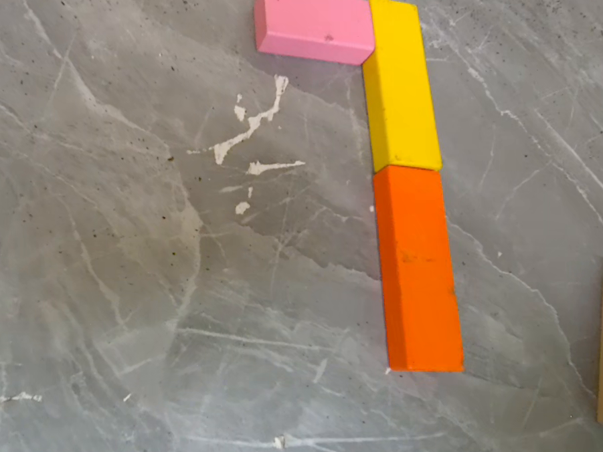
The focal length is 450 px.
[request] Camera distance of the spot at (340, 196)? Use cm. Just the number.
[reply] 23.1
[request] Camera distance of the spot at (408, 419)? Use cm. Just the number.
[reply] 21.2
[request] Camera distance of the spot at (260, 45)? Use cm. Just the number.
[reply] 22.9
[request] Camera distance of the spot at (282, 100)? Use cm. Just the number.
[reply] 23.2
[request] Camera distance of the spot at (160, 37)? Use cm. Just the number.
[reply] 21.1
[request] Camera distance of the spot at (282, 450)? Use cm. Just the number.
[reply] 18.3
